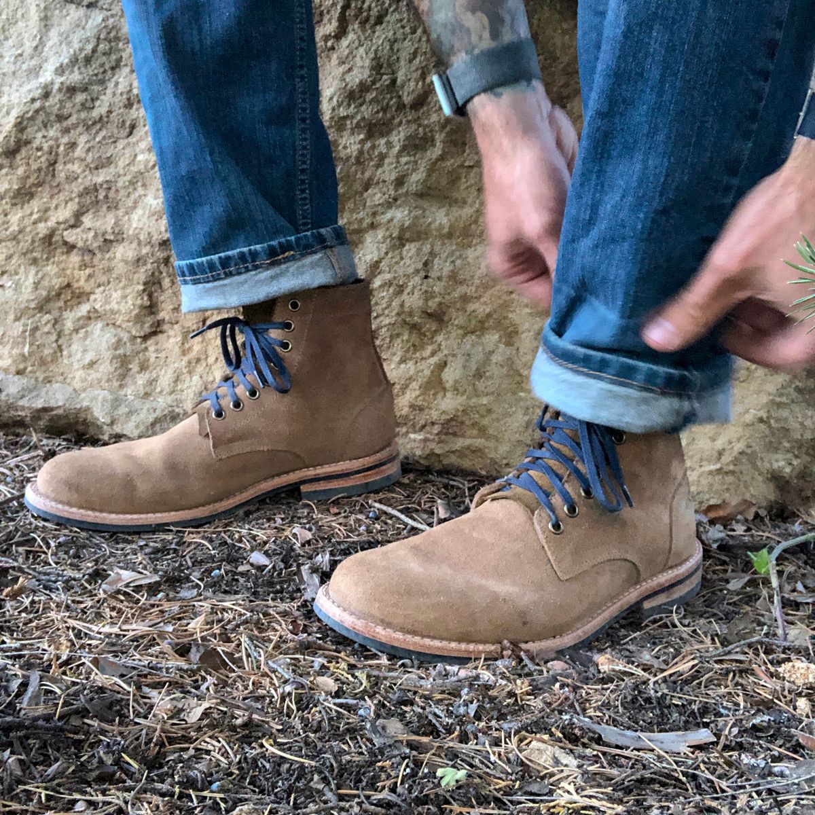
The wristwatch located at (485, 73) length (centimetres)?

~8.5 cm

Tell me how far into the scene the rubber lug sole located at (542, 650) sits, measured from the camera. Give it in centimetres.

~87.7 cm

how long is the tan suede boot located at (533, 555) actually, not in the image
Give it in centimetres.

~28.4 cm

